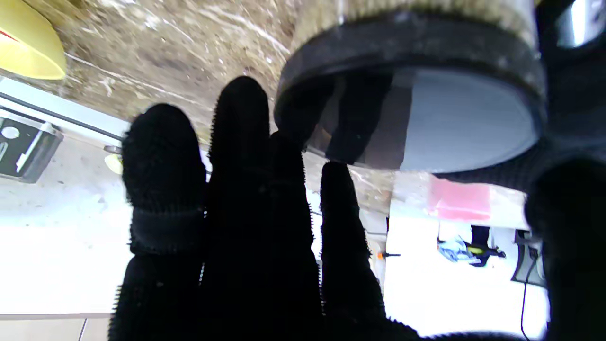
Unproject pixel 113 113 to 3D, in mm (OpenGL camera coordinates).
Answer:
(-309, 95, -441)

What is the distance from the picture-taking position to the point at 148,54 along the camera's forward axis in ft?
0.795

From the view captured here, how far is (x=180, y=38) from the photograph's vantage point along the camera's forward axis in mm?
210

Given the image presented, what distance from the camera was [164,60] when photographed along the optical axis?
24.8 centimetres

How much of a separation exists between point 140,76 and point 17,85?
0.342m

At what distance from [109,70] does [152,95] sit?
2.17 inches

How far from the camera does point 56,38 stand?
0.219m

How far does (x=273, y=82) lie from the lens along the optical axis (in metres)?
0.249

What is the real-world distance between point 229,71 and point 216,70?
14 mm

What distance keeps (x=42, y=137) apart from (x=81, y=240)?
0.664ft

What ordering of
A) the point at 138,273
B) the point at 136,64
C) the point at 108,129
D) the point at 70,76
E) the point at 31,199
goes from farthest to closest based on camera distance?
the point at 108,129, the point at 31,199, the point at 70,76, the point at 136,64, the point at 138,273

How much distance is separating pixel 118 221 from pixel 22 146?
205 mm

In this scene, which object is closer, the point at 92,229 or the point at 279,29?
the point at 279,29

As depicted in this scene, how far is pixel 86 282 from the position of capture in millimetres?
478

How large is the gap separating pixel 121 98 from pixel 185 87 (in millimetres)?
140

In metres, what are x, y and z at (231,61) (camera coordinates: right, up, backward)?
(-0.055, 0.095, -0.229)

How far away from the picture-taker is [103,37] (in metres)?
0.229

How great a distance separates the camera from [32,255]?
0.438m

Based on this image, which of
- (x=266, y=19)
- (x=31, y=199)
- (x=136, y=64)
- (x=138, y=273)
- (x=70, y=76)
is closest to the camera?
(x=138, y=273)

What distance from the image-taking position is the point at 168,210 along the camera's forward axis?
76 mm

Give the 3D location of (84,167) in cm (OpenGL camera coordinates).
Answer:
(-41.1, 0.3, -50.5)

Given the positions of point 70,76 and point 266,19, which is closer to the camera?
point 266,19
